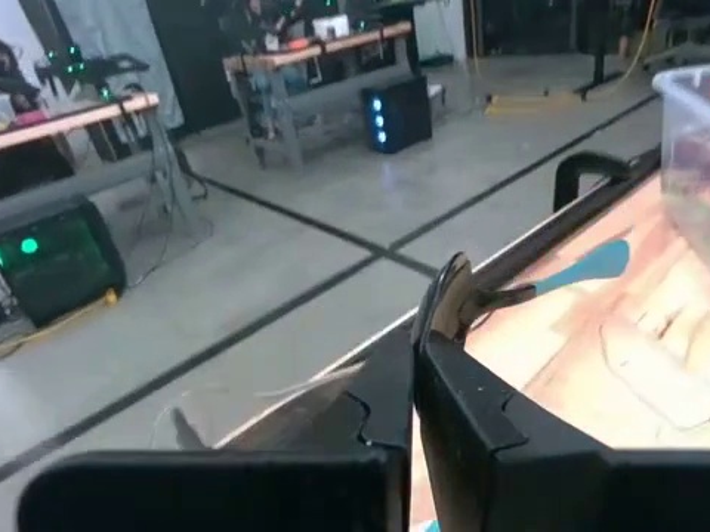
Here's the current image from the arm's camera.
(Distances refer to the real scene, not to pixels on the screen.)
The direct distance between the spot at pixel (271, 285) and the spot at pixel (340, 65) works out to 2.29 m.
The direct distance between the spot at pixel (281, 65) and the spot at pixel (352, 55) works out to 0.78 m.
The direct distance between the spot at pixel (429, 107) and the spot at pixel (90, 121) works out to 2.48 m.
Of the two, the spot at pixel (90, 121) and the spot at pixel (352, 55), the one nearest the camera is the spot at pixel (90, 121).
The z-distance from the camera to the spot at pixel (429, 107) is 3.92 m.
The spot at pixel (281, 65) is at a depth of 3.39 m.
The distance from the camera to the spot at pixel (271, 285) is 2.40 m.
